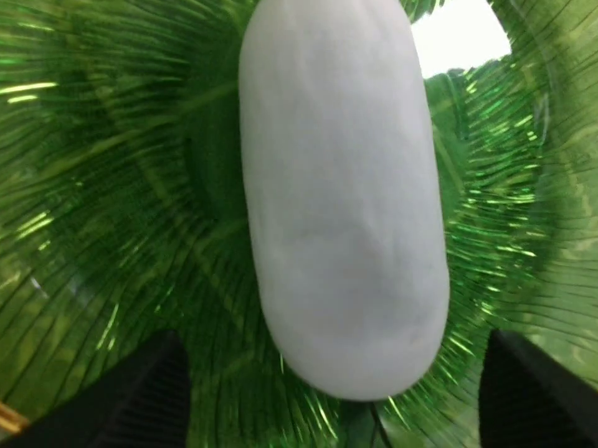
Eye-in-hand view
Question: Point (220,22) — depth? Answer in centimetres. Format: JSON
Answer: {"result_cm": 18.7}

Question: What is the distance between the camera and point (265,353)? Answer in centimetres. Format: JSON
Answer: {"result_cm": 18.9}

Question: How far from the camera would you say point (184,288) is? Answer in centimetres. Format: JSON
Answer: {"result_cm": 17.8}

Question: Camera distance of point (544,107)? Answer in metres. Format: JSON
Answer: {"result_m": 0.229}

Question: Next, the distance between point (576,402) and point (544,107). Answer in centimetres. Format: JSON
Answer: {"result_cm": 17.4}

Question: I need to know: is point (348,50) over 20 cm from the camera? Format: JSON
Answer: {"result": false}

